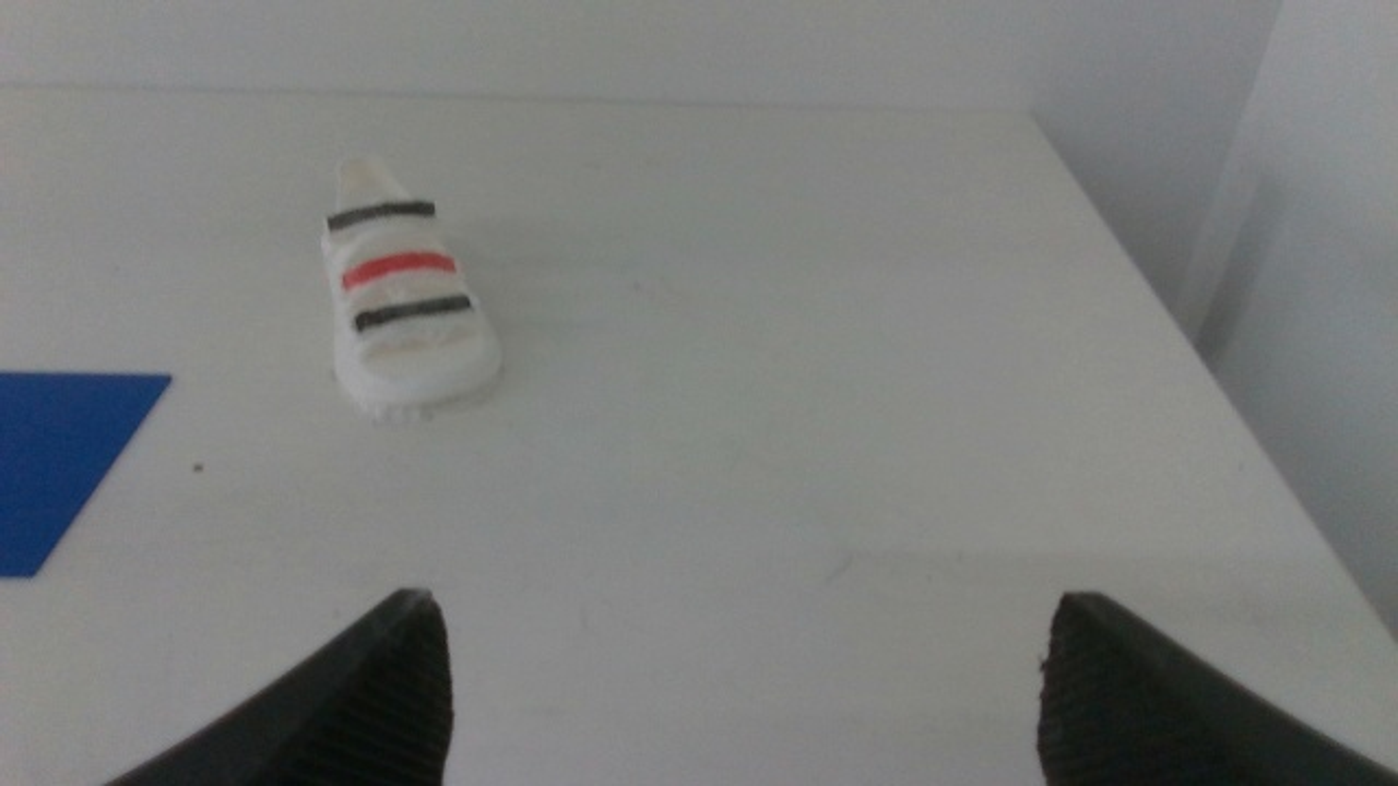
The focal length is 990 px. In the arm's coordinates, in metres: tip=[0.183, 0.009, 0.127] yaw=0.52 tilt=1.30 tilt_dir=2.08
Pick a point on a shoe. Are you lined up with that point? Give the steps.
Shoe: at (407, 313)
Where the gripper would land if lowered vertically: below the picture
Gap right in the picture ≈ -0.109 m
Gap up in the picture ≈ 0.225 m
Picture right, in the arm's axes = (cos(yaw), sin(yaw)) = (cos(0.52), sin(0.52)) = (0.868, 0.497)
Picture up, in the arm's axes = (-sin(yaw), cos(yaw)) = (-0.497, 0.868)
Move = gap right × picture right + gap up × picture up = -0.109 × (0.868, 0.497) + 0.225 × (-0.497, 0.868) = (-0.206, 0.141) m
New position = tip + move = (0.183, 0.009) + (-0.206, 0.141) = (-0.023, 0.150) m
Distance to move = √((-0.206)² + 0.141²) = 0.250 m
Lined up (within 0.02 m)? 0.250 ≥ 0.02, so no
